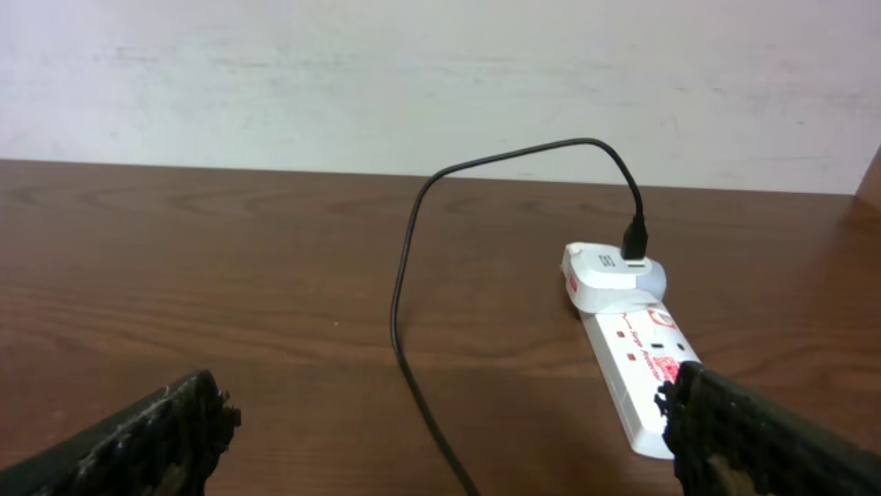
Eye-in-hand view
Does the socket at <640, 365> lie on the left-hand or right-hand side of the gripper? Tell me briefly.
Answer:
Should be right.
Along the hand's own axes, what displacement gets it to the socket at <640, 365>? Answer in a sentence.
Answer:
It's 13.1 cm right, 11.9 cm down and 15.9 cm forward in the gripper's frame.
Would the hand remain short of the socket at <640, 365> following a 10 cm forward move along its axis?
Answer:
yep
